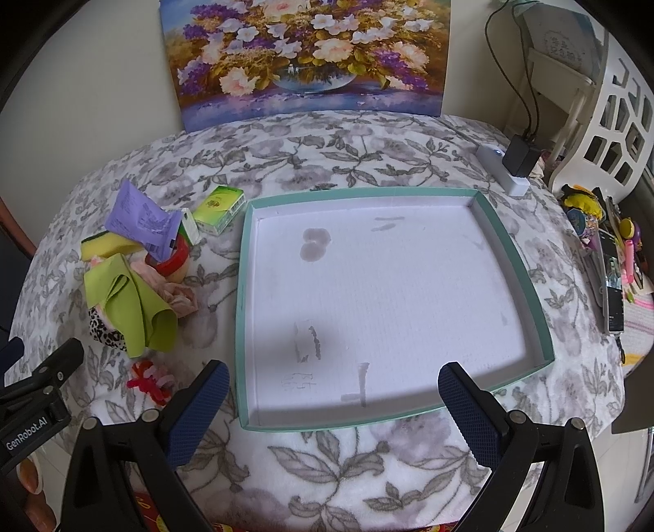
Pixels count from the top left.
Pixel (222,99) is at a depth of 39 cm.
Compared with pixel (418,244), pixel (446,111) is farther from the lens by 20 cm.
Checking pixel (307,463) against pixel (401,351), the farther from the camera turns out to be pixel (401,351).
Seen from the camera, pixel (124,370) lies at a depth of 20 cm.
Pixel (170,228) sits 22 cm from the camera.
